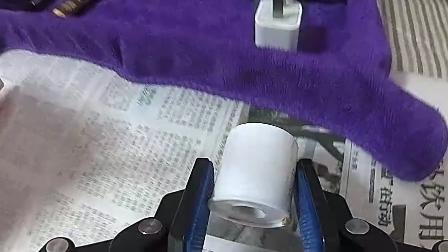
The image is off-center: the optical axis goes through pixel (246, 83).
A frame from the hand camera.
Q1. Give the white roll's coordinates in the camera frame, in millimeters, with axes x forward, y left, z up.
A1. (104, -1, -29)

